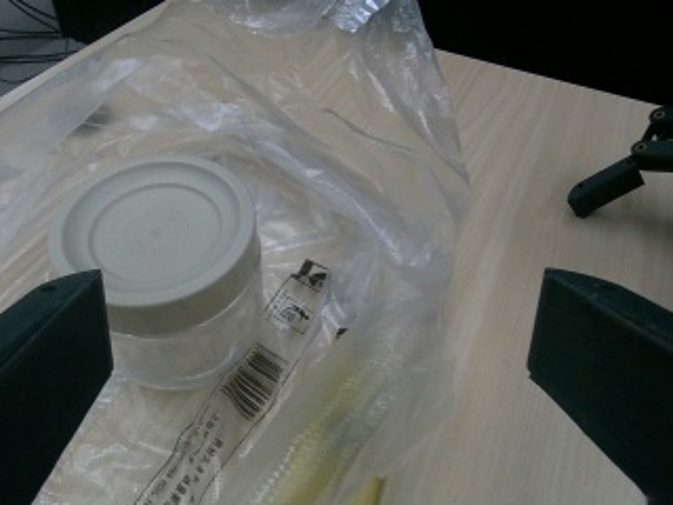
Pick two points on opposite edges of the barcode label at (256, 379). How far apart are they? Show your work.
Actual size ≈ 3.1 cm
Edges: (236, 404), (276, 356)
Size in pixels = √((276 - 236)² + (404 - 356)²) = 62 px
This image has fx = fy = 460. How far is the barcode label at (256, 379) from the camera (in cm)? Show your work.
Depth = focal length × actual size / size in pixels = 460 × 3.1 / 62 = 23.0 cm
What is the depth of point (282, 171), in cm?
29.0
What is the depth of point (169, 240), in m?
0.177
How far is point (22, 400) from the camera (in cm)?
6.5
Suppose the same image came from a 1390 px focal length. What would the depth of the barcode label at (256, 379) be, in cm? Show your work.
Depth = focal length × actual size / size in pixels = 1390 × 3.1 / 62 = 69.5 cm
